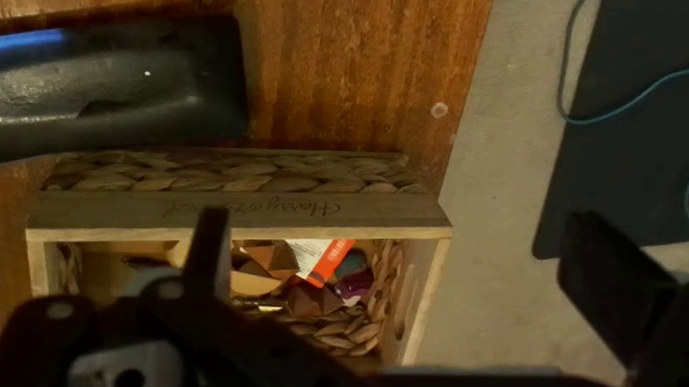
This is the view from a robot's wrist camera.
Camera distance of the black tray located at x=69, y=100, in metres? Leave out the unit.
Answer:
0.445
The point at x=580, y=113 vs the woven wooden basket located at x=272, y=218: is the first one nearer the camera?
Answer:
No.
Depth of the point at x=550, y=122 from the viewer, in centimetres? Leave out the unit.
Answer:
157.7
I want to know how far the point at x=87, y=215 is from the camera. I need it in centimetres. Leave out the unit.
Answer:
40.1
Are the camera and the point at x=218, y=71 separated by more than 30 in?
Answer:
No.
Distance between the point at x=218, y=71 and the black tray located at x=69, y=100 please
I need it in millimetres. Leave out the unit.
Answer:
116
